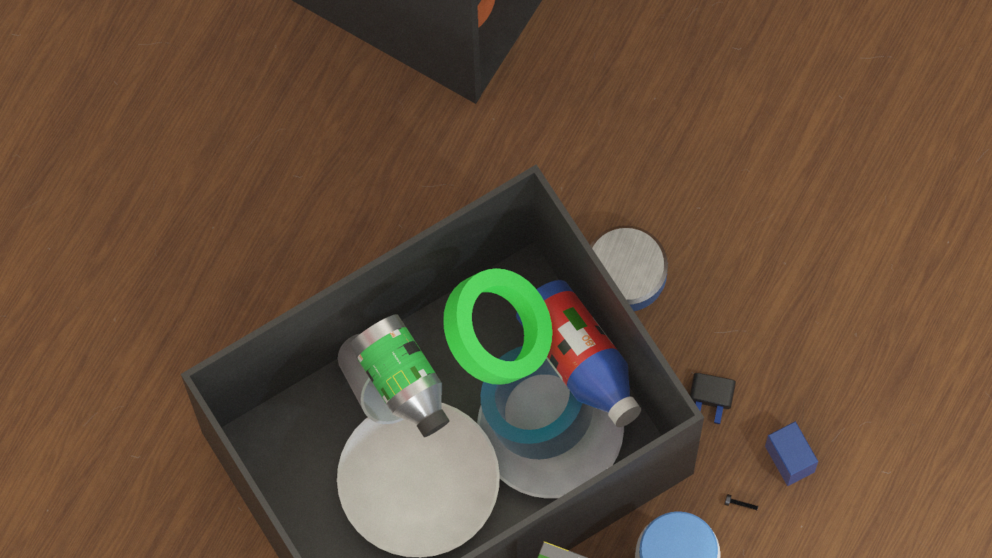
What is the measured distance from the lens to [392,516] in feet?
11.077

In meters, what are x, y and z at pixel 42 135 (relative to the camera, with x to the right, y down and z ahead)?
(-0.474, -0.150, 3.511)

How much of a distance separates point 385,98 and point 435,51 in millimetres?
107

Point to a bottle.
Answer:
[587,356]

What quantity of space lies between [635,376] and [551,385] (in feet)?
0.334

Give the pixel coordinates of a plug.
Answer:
(713,392)

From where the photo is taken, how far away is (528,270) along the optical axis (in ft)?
11.344

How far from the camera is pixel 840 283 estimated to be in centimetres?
345.3

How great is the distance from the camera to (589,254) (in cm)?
323.4

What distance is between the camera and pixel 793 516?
3380 millimetres

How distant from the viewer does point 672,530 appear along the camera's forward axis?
327.0 cm

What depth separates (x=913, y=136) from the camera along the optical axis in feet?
11.485

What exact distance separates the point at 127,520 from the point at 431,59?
56.6 centimetres

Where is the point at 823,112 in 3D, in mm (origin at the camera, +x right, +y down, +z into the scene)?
(342, -174, 3510)

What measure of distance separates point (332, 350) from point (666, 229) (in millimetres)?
371

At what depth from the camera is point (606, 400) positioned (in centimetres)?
326.8

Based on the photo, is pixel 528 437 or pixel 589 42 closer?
pixel 528 437

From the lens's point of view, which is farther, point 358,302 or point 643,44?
point 643,44
